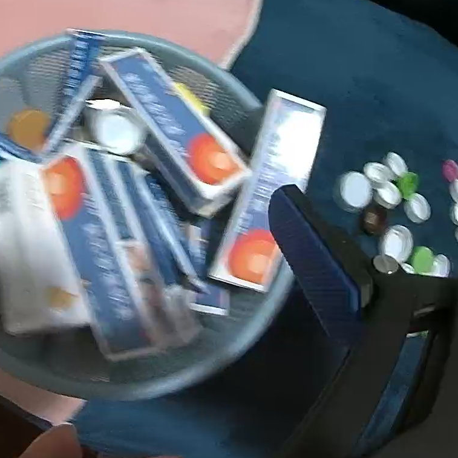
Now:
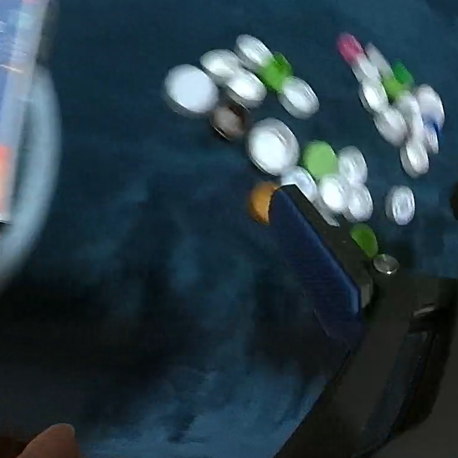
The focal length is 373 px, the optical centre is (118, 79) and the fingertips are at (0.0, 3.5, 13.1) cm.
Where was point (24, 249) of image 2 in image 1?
[271, 314]
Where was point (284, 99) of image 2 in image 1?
[408, 208]
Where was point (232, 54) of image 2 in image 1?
[383, 167]
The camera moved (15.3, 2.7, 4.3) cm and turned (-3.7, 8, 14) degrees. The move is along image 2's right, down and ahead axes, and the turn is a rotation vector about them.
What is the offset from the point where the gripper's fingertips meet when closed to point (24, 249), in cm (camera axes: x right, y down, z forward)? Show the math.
Match in image 1: (271, 314)
Lens distortion: too large to triangulate
Depth by eye ≈ 17.2 cm
Right of the camera ≈ -4.8 cm
Down from the camera ≈ 8.7 cm
From the fingertips = (right, down, depth) - fingertips = (-4.8, 8.7, 17.2) - (0.0, 3.5, 13.1) = (-4.8, 5.2, 4.1) cm
Is that point where the fingertips would close? no
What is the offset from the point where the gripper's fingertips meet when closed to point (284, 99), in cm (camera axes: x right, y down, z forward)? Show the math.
Match in image 1: (408, 208)
Lens distortion: too large to triangulate
Depth by eye ≈ 30.8 cm
Right of the camera ≈ 14.7 cm
Down from the camera ≈ 1.8 cm
From the fingertips = (right, down, depth) - fingertips = (14.7, 1.8, 30.8) - (0.0, 3.5, 13.1) = (14.7, -1.7, 17.7) cm
Is that point where the fingertips would close? no
